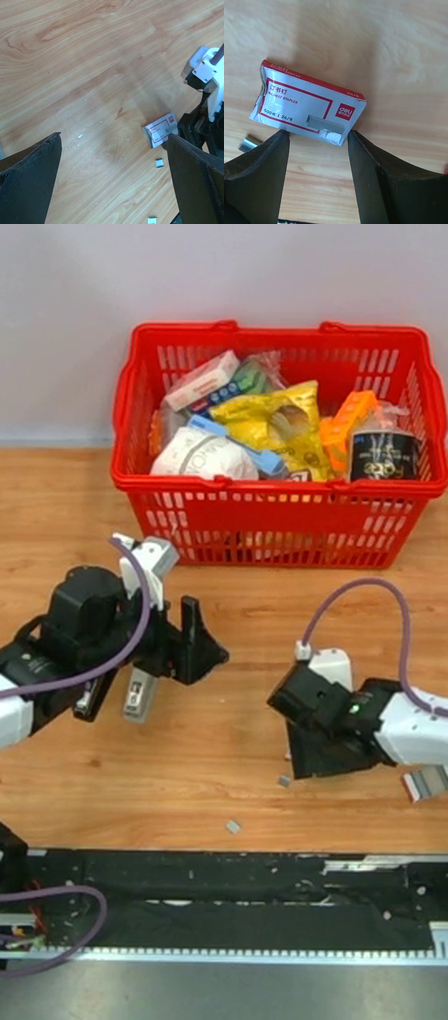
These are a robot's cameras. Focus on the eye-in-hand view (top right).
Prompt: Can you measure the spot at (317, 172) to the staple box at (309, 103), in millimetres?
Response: 71 millimetres.

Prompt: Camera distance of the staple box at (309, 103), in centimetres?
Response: 12.7 centimetres.

